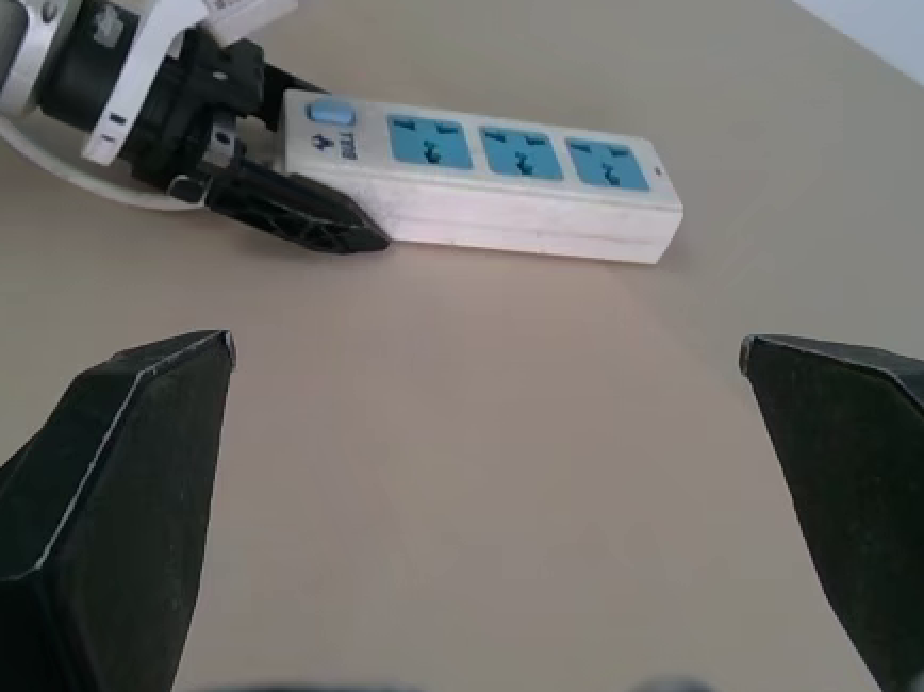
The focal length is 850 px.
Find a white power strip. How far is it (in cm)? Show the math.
Location: (437, 175)
Opposite edges: (280, 156), (683, 210)
Apparent size = √((683 - 280)² + (210 - 156)²) = 407 px
Real size ≈ 17.4 cm
Distance from the camera = focal length × real size / apparent size = 850 × 17.4 / 407 = 36.3 cm
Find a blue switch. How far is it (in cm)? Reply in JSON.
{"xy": [328, 111], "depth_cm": 34.9}
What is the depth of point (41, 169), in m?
0.341
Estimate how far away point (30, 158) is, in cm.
33.4
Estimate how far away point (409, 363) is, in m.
0.320
